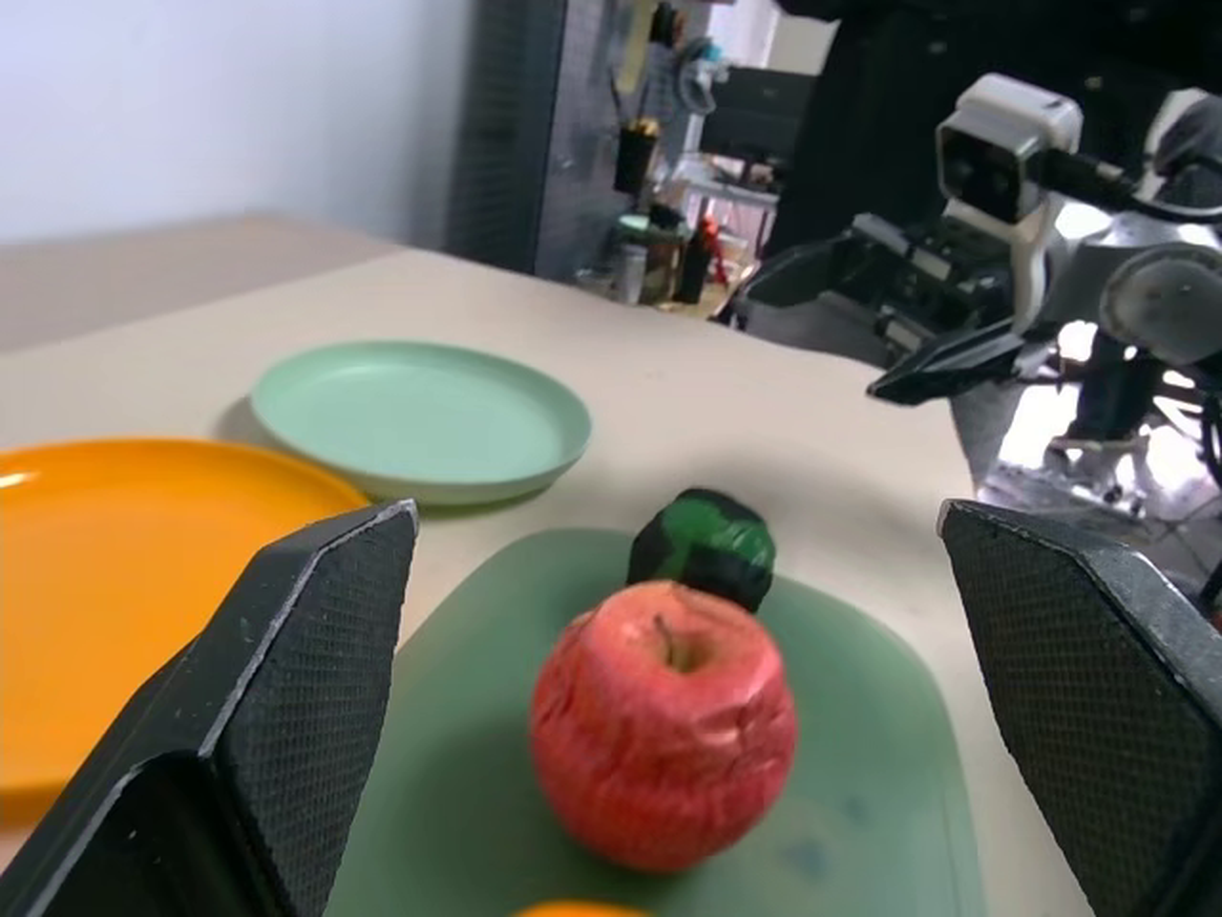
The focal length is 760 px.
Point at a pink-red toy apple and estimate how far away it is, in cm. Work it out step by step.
Position in the image: (661, 723)
Edge pixels: (598, 606), (729, 846)
Apparent size = √((729 − 598)² + (846 − 606)²) = 273 px
True size ≈ 7.2 cm
Distance = focal length × true size ÷ apparent size = 760 × 7.2 ÷ 273 = 20.0 cm
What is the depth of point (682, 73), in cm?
149.1
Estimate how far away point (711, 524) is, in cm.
29.3
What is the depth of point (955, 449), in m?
0.611
